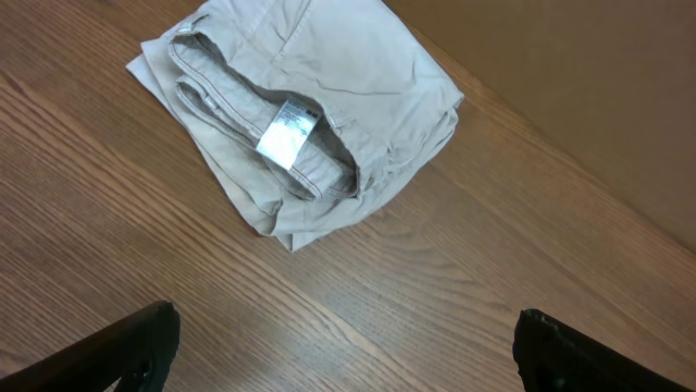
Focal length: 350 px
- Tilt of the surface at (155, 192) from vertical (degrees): 90
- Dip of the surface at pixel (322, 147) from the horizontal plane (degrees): 8
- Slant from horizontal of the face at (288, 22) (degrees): 23
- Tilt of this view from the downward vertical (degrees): 24
